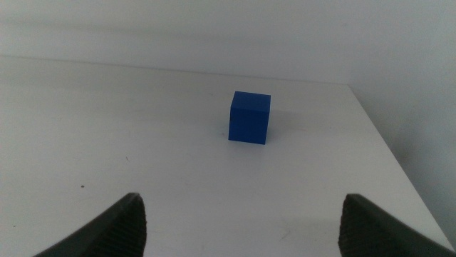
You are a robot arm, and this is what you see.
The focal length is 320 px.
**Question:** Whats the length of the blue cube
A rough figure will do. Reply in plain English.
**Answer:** I'd put the blue cube at 7 centimeters.

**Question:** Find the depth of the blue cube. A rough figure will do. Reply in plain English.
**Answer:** Depth: 42 centimeters.

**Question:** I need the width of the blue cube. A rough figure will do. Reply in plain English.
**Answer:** About 5 centimeters across.

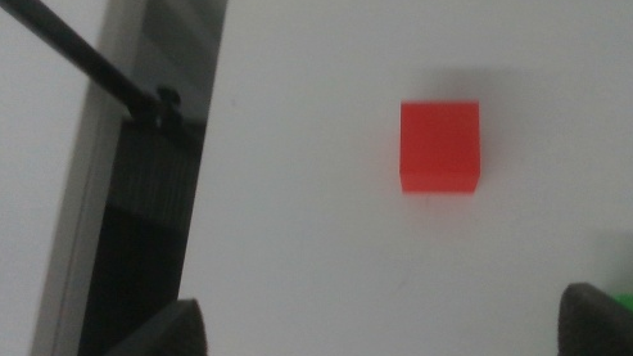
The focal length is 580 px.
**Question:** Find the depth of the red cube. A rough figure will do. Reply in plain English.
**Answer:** Depth: 35 centimeters.

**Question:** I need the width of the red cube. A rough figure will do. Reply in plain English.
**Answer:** About 5 centimeters across.

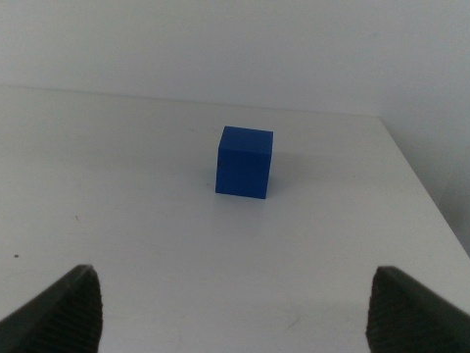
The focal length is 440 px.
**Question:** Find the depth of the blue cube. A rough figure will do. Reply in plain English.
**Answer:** Depth: 42 centimeters.

